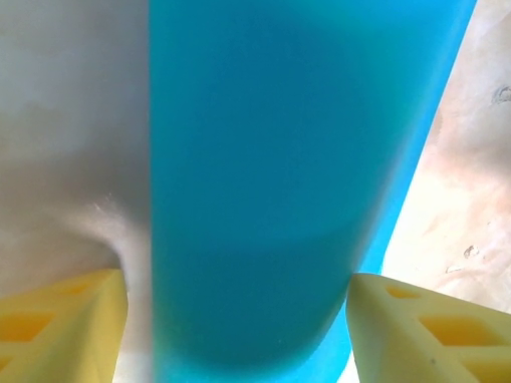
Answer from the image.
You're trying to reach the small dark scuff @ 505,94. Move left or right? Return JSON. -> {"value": "right"}
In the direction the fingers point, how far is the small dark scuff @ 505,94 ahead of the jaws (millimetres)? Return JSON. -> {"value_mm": 54}
